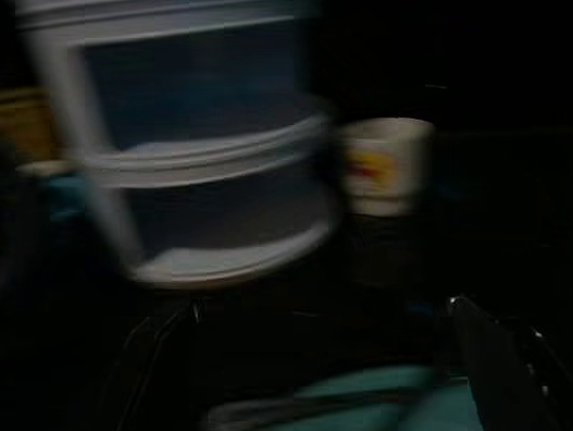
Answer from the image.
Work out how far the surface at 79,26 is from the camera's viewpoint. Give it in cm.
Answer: 29.1
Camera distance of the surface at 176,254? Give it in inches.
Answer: 15.3
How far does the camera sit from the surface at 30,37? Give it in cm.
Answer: 31.8
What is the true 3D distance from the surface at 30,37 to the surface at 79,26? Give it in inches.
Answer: 2.1
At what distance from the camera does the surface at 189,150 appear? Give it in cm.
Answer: 32.5
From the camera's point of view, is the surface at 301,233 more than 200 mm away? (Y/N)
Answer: Y.
